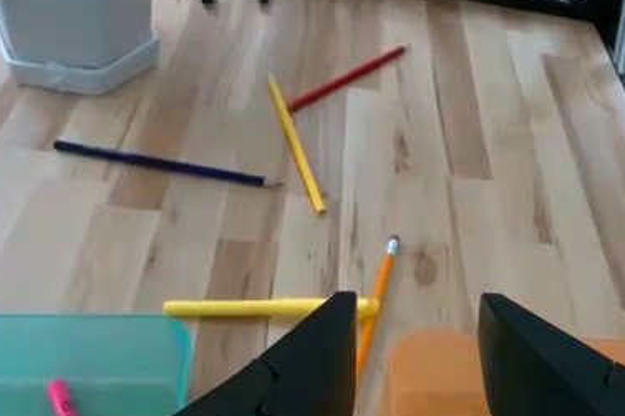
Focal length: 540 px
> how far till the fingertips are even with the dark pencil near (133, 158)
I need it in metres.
0.308
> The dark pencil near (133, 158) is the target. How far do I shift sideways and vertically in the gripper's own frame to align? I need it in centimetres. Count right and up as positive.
-20.0, -3.5
